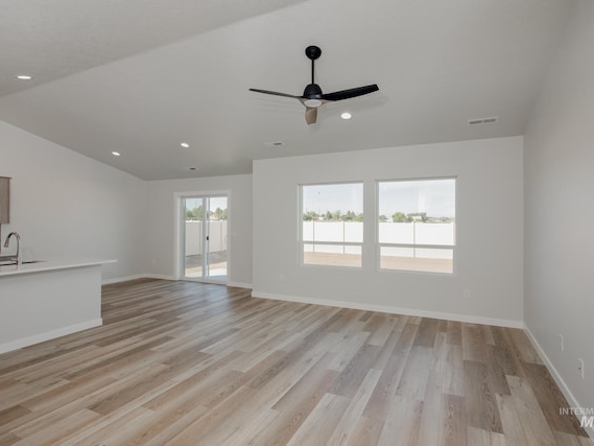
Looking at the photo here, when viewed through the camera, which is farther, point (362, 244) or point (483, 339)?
point (362, 244)

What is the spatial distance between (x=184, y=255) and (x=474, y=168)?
673 cm

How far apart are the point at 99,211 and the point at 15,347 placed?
14.2 ft

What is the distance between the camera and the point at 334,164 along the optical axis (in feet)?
18.3

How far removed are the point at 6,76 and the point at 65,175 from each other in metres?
3.08

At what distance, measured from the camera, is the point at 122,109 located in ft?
15.7

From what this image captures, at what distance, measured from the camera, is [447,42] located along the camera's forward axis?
2.90 meters

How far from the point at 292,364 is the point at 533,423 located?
2.05 m

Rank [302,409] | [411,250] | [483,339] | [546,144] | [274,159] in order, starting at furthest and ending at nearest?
[274,159] → [411,250] → [483,339] → [546,144] → [302,409]

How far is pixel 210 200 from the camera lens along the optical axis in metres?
7.78

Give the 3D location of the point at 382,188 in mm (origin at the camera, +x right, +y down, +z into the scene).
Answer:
(1463, -589, 5352)

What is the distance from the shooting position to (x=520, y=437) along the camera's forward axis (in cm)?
213

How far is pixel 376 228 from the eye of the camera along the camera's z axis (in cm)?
534

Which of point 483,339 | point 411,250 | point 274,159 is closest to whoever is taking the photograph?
point 483,339

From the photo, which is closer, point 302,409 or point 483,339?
point 302,409

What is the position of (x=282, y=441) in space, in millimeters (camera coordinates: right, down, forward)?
(-97, 1462, 2116)

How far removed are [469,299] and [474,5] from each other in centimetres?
374

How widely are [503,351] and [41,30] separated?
19.1ft

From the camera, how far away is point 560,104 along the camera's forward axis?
9.21 feet

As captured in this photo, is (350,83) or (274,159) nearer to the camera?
(350,83)

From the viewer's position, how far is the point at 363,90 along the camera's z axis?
265 cm

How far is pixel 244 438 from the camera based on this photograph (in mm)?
2144

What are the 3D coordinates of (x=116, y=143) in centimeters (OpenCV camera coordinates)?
(-350, -154, 619)
